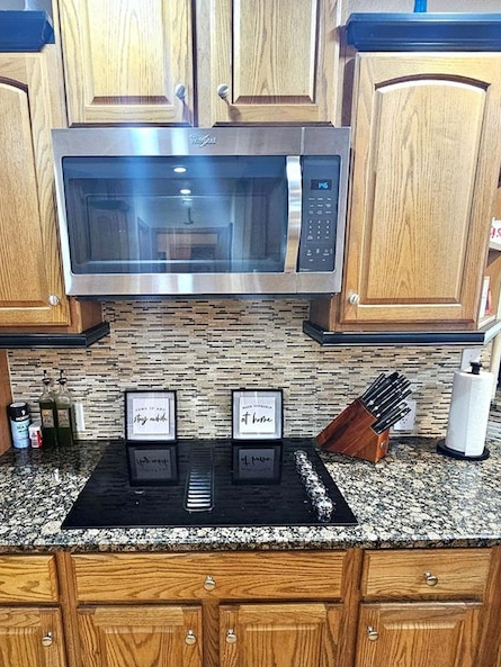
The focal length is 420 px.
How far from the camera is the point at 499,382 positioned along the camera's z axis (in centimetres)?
198

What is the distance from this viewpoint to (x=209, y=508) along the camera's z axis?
1211mm

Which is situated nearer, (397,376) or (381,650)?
(381,650)

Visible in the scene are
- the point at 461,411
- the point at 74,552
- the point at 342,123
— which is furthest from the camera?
the point at 461,411

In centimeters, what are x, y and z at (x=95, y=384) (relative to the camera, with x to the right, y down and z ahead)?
(-63, 21, 164)

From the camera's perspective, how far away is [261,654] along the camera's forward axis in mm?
1158

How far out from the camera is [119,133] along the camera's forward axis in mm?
1151

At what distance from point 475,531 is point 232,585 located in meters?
0.68

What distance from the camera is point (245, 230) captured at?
122 centimetres

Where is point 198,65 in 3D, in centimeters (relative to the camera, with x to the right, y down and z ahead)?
(-15, -72, 121)

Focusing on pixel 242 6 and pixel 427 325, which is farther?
pixel 427 325

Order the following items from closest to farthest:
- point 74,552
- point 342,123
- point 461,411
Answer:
1. point 74,552
2. point 342,123
3. point 461,411

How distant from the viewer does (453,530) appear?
116 centimetres

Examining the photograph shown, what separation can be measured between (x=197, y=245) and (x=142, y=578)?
94 cm

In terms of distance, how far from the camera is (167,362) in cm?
166

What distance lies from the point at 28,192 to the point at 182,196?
0.45m

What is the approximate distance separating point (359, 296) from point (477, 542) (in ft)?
2.47

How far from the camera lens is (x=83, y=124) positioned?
1182mm

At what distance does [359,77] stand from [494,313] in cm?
95

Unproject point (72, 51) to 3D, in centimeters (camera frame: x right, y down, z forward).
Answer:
(-48, -75, 115)

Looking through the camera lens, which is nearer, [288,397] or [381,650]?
[381,650]

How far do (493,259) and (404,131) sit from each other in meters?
0.66

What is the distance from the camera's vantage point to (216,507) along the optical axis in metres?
1.22
